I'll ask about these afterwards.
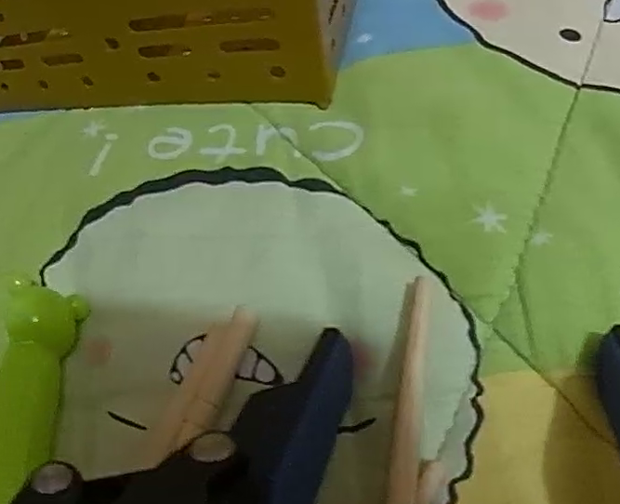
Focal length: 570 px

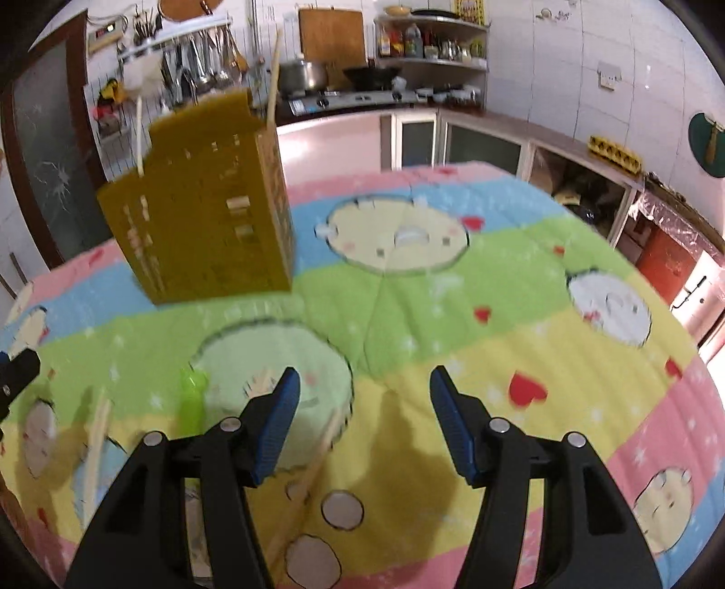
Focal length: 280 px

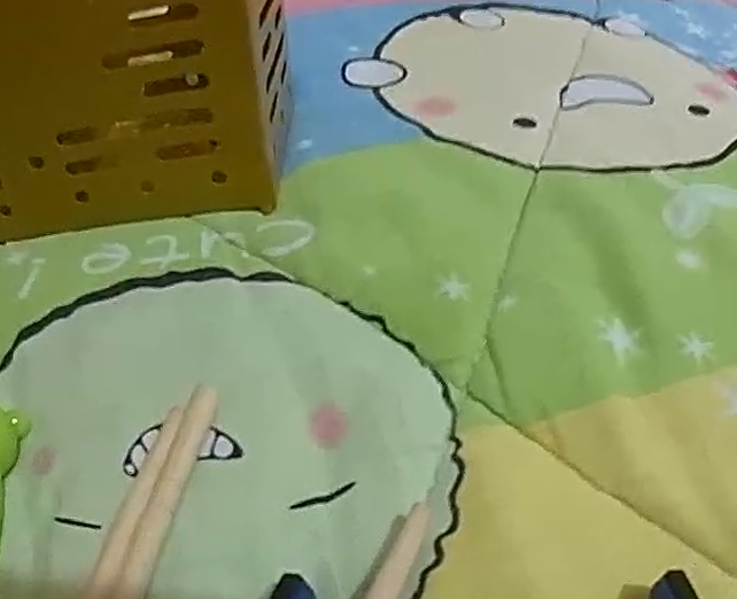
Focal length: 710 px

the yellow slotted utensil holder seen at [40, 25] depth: 17.1 centimetres
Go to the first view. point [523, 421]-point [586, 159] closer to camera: point [523, 421]
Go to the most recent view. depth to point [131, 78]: 18.5 centimetres
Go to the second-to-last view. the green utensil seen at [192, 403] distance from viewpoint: 14.4 centimetres
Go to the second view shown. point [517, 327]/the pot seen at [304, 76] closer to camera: point [517, 327]
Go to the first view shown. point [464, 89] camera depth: 16.7 centimetres
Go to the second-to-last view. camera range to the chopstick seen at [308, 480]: 12.4 centimetres
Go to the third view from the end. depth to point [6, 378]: 12.7 centimetres
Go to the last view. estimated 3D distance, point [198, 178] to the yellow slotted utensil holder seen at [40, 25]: 6.8 centimetres
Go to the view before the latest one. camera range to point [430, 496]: 11.4 centimetres
